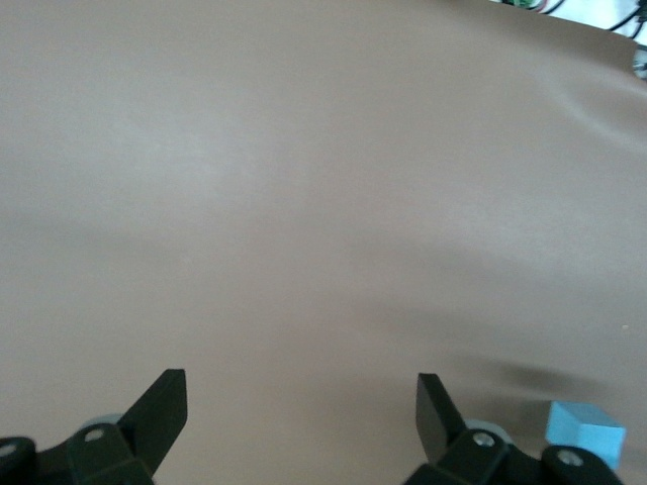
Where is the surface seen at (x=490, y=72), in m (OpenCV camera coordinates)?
(0.218, -0.232, 0.515)

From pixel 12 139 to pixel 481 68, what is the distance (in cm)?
62.9

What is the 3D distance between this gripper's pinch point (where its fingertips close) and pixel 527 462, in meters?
0.088

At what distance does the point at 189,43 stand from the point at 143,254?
0.285 m

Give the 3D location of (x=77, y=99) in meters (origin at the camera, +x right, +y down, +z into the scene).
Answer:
(-0.329, -0.194, 0.512)

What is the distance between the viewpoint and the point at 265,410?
0.557m

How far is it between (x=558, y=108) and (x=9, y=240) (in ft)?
2.507

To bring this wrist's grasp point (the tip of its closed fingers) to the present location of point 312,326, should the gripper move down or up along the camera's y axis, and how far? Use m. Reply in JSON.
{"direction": "down", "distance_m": 0.049}

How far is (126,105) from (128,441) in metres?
0.513

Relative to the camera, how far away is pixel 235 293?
54.1 cm

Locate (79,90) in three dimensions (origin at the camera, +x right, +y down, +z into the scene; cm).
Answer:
(-32.5, -20.6, 51.1)

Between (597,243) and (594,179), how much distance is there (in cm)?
8.8

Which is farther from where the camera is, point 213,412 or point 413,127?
point 213,412

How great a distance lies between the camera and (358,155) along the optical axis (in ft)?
1.719

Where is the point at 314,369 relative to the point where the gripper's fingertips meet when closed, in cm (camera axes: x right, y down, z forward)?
(-0.6, 11.1, 38.8)

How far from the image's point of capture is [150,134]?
1.699ft

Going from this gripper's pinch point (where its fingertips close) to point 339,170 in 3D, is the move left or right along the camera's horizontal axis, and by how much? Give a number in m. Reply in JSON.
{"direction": "right", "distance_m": 0.027}

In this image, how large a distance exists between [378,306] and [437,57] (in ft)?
1.124

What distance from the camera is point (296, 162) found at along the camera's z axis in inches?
20.63

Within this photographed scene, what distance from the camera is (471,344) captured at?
55.2 cm

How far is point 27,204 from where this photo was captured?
0.525m

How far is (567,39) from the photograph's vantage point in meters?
0.513

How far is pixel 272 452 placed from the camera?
56.3 centimetres

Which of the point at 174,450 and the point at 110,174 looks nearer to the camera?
the point at 110,174

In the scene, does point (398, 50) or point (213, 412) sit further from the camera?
point (213, 412)
